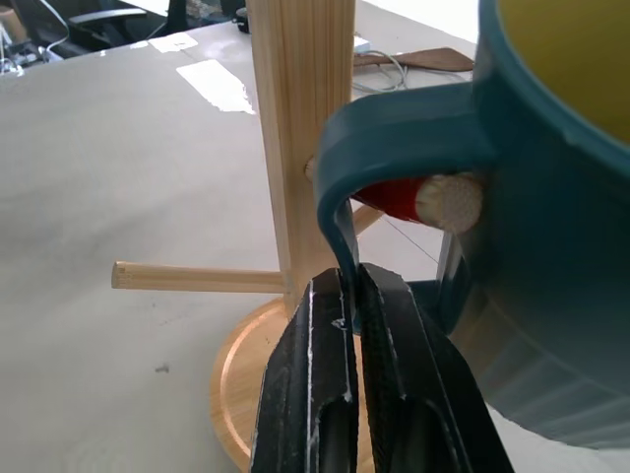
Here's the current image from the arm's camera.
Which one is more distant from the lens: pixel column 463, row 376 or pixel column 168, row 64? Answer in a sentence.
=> Pixel column 168, row 64 is further.
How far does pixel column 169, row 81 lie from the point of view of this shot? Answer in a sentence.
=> The camera is 56.5 cm from pixel column 169, row 81.
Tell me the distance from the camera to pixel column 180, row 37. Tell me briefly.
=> Close to 69.4 cm.
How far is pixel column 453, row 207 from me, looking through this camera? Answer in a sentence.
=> Pixel column 453, row 207 sits about 6.6 cm away.
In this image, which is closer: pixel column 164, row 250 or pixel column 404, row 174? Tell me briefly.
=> Going with pixel column 404, row 174.
